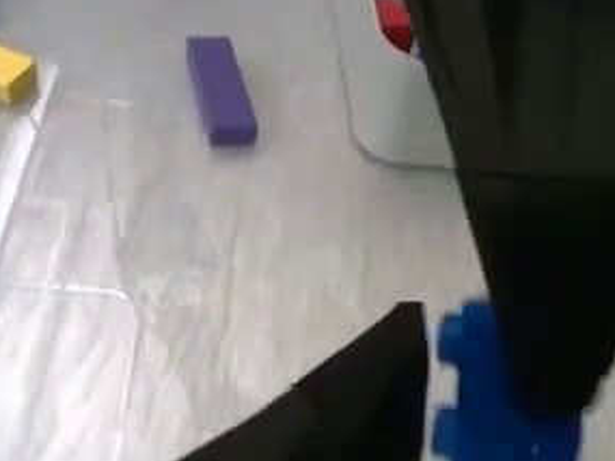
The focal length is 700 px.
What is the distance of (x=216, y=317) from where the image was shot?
13.19 inches

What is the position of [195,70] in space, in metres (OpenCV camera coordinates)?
(-0.062, -0.093, 0.421)

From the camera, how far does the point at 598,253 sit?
0.097 m

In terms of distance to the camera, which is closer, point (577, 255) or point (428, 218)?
point (577, 255)

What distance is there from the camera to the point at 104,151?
1.262 ft

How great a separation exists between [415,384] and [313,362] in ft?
0.795

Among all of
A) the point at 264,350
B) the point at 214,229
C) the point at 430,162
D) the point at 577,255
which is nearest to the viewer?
the point at 577,255

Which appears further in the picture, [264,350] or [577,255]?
[264,350]

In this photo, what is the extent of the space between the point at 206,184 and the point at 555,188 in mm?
299

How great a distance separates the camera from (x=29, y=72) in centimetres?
39.4

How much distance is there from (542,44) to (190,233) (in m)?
0.284

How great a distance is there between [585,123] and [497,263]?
0.025m

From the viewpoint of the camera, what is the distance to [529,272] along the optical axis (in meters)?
0.102

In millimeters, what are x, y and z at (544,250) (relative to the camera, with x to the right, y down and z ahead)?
(35, 3, 100)

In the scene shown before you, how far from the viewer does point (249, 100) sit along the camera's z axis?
41.1 centimetres

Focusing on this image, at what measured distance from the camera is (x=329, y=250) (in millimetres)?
370

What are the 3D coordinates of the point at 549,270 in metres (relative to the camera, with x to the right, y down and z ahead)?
(0.036, 0.006, 0.101)

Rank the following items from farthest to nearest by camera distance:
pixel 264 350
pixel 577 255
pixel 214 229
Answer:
pixel 214 229 > pixel 264 350 > pixel 577 255

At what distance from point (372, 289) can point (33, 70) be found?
0.693 feet

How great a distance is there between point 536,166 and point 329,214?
0.288 meters

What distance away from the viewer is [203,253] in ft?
1.169

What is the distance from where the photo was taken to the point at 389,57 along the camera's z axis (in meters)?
0.358

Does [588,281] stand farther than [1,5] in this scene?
No
